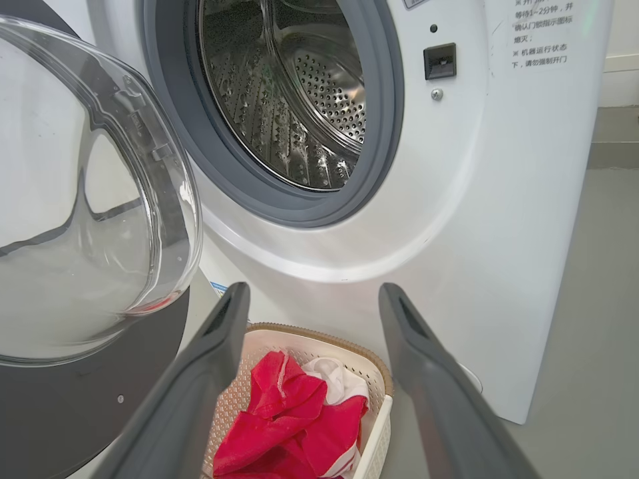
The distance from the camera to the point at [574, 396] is 46.4cm.
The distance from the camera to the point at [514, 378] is 38.7cm.
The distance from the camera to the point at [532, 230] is 26.8cm.
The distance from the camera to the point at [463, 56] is 23.4cm.
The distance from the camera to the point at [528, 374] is 37.0cm.
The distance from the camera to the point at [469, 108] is 25.1cm.
